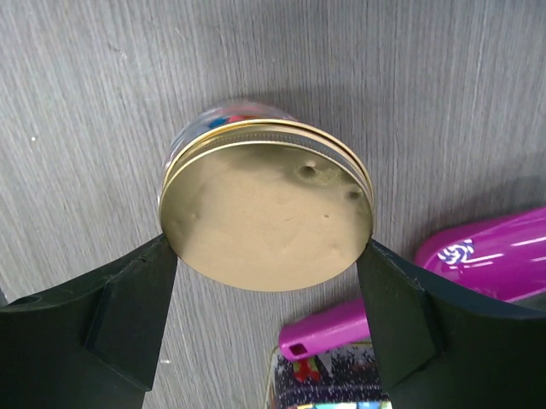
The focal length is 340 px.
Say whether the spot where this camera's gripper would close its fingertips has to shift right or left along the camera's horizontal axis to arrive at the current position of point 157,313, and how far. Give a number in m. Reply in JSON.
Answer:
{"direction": "left", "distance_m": 0.040}

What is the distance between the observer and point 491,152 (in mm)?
230

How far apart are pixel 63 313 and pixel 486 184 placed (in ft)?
0.87

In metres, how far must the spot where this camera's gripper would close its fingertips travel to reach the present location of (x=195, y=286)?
0.12

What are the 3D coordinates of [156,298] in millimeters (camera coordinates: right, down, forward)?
(-42, 34, 120)

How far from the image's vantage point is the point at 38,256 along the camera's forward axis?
0.741 feet

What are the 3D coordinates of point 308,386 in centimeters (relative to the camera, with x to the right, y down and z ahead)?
(2.5, 13.3, 24.3)

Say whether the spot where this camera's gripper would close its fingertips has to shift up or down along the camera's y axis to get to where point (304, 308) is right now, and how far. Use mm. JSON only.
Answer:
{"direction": "down", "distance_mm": 65}

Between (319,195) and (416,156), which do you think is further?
(416,156)

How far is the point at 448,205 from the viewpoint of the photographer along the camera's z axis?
0.799ft

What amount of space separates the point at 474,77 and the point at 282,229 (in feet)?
0.57

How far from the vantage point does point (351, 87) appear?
7.99 inches

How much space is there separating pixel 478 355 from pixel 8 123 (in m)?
0.24

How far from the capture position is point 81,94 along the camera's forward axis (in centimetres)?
18.9

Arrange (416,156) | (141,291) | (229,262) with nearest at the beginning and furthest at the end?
1. (141,291)
2. (229,262)
3. (416,156)

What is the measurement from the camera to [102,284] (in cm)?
8.8

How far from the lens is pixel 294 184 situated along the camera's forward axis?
11.6cm

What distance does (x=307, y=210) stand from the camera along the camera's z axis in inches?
4.78

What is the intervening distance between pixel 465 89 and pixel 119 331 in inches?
9.08

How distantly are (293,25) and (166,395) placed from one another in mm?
307

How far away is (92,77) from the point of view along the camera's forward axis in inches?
7.34

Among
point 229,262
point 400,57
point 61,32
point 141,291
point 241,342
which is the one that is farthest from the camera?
point 241,342

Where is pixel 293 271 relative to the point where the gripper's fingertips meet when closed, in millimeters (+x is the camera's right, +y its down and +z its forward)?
(11, 10, -12)

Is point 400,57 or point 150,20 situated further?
point 400,57

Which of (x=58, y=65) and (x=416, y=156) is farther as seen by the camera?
(x=416, y=156)

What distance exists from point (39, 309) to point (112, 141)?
159 millimetres

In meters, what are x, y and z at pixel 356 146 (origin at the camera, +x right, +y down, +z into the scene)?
(0.053, -0.038, 0.218)
